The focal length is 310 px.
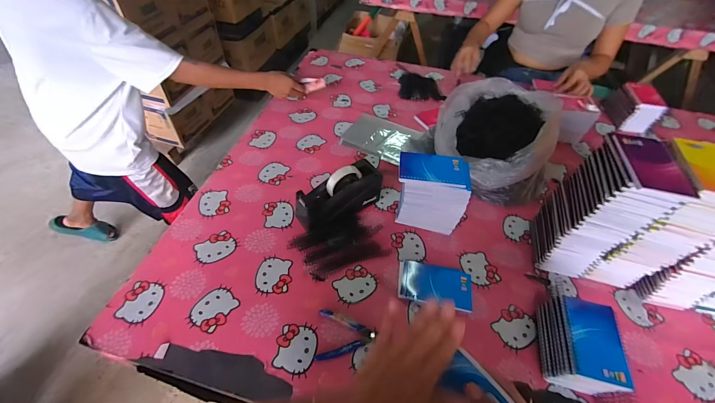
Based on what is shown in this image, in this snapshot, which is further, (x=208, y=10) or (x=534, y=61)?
(x=208, y=10)

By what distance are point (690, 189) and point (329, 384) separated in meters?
0.642

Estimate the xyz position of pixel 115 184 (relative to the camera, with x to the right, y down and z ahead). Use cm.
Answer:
(-91.3, -6.6, 116.9)

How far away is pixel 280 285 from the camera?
2.084ft

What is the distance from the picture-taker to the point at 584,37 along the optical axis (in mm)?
1114

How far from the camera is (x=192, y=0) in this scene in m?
1.884

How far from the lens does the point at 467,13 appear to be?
1878 mm

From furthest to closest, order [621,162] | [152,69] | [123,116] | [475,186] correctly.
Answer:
1. [123,116]
2. [152,69]
3. [475,186]
4. [621,162]

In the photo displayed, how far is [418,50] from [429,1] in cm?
36.1

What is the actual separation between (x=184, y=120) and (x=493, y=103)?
1941mm

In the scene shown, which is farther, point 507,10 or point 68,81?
point 507,10

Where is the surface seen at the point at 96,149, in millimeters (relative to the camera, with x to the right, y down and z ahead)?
(-883, -177, 1048)

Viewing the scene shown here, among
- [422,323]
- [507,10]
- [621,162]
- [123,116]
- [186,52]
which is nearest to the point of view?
[422,323]

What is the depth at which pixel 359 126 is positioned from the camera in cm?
99.2

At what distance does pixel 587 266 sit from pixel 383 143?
1.911ft

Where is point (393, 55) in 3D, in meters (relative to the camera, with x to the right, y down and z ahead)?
(0.284, -1.140, 2.417)

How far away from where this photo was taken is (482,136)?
2.674 feet

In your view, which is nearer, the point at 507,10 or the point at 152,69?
the point at 152,69

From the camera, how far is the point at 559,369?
50.4 cm

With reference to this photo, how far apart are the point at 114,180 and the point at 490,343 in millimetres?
1344

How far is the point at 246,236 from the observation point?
70.8cm

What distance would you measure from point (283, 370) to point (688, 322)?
0.812m

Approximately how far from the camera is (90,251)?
1.663m
